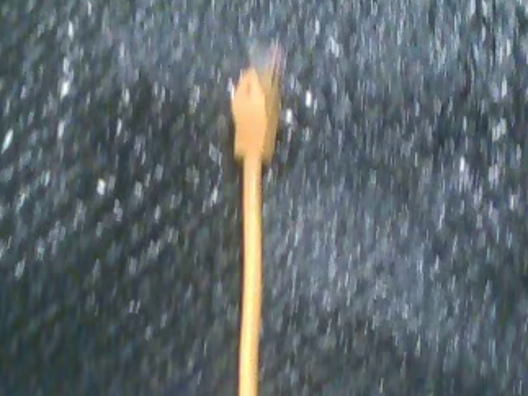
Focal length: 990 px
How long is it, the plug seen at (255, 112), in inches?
About 1.4 inches.
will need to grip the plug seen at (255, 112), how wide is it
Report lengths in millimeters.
About 16 millimeters.
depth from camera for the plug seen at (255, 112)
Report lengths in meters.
About 0.340 meters.
